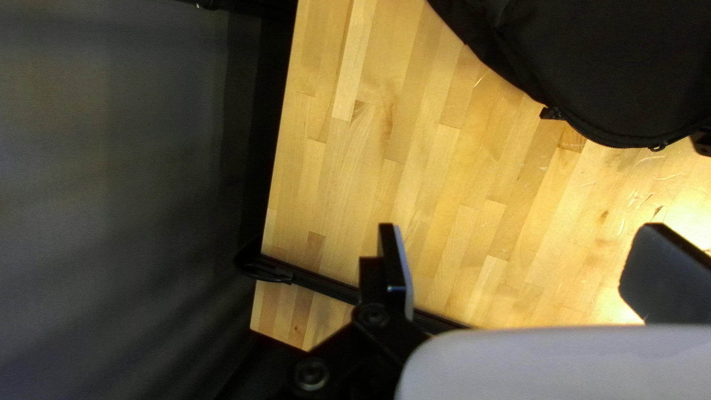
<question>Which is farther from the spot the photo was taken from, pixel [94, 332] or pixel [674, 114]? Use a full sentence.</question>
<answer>Seen from the camera, of pixel [94, 332] and pixel [674, 114] the further one is pixel [94, 332].</answer>
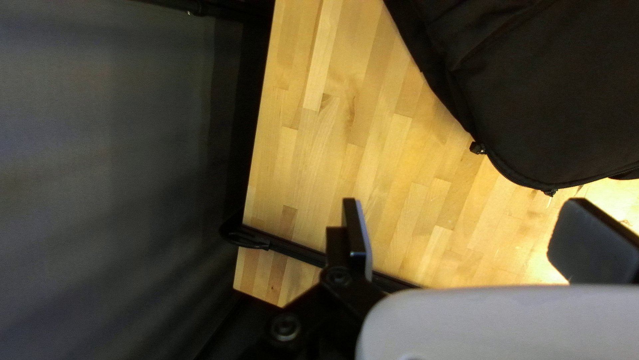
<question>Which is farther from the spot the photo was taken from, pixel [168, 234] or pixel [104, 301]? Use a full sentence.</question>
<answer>Seen from the camera, of pixel [168, 234] and pixel [104, 301] the further one is pixel [168, 234].</answer>
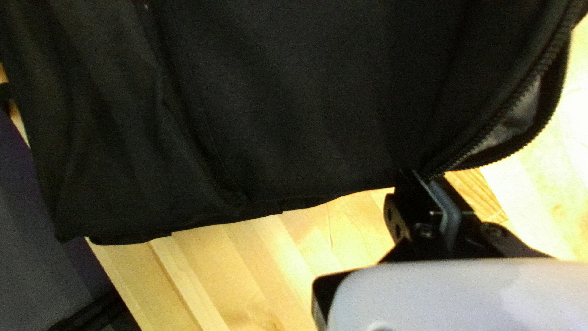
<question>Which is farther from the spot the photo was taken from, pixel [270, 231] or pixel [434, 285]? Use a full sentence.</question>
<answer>Seen from the camera, of pixel [270, 231] and pixel [434, 285] the further one is pixel [270, 231].</answer>
